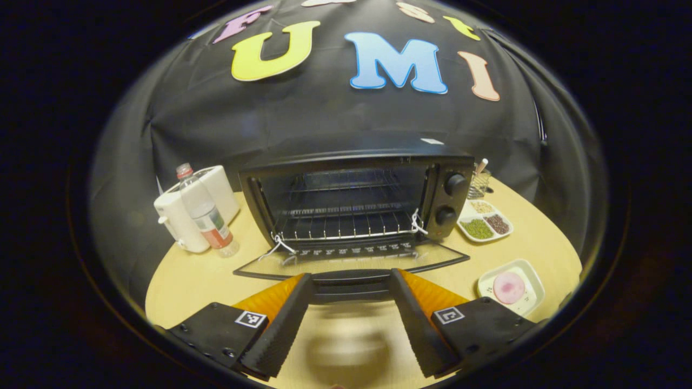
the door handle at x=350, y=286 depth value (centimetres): 14.1
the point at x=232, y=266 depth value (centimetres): 28.2
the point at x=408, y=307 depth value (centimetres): 8.4
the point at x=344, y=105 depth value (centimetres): 46.6
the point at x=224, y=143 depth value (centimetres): 49.8
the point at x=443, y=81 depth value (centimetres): 40.1
